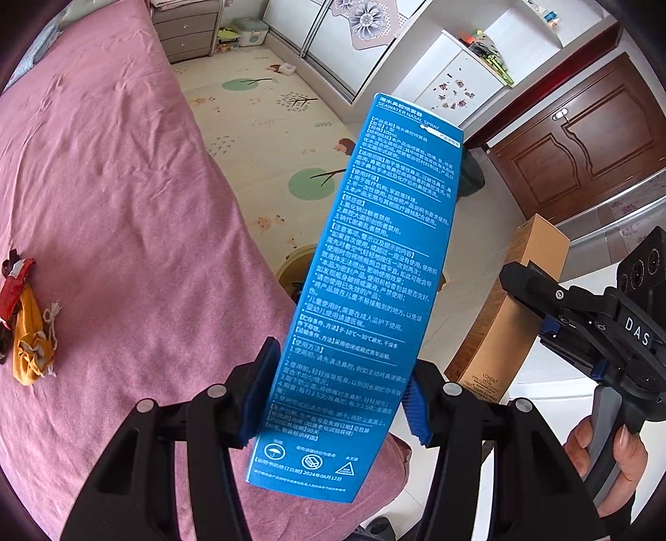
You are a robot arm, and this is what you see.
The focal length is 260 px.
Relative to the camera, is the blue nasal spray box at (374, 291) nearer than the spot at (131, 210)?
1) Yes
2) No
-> 1
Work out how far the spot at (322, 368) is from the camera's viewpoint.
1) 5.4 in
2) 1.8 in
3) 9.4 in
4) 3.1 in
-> 4
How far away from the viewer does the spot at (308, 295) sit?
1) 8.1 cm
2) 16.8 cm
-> 1
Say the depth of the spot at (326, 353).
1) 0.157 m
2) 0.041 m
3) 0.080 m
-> 3
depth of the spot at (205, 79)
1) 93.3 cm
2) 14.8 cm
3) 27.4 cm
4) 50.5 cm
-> 1
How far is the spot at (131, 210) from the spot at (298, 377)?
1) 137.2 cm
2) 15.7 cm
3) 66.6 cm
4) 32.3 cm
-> 4
